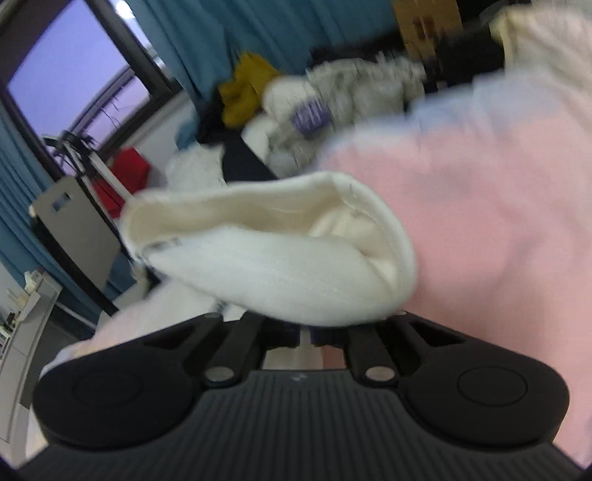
### What is the range offset of the pink bedcover at 481,229 behind the hem at 273,255? Answer in centimeters.
Around 7.2 cm

### How far is pixel 178,66 from where the picture was taken? Answer in centimeters.
Around 88.2 cm

### Depth check: is pixel 271,50 in front of pixel 182,271 from the camera's point of view?
No

### Q: distance between the pink bedcover at 481,229 and the hem at 273,255? Answer in centimeters.
Around 14.4 cm

### From the viewpoint of this shot, is pixel 119,202 under 150 cm away?
Yes

### Find the distance between pixel 109,93 and the camera. Answer in centimeters.
Around 109.5 cm

